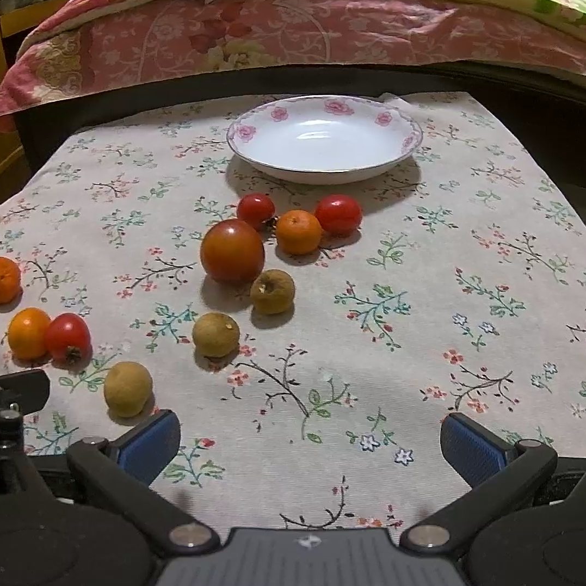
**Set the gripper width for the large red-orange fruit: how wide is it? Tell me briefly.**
For the large red-orange fruit, the width is 0.040 m.

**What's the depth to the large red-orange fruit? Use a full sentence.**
From the viewpoint of this photo, the large red-orange fruit is 0.234 m away.

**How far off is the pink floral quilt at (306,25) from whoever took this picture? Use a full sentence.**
From where the picture was taken, the pink floral quilt is about 0.406 m away.

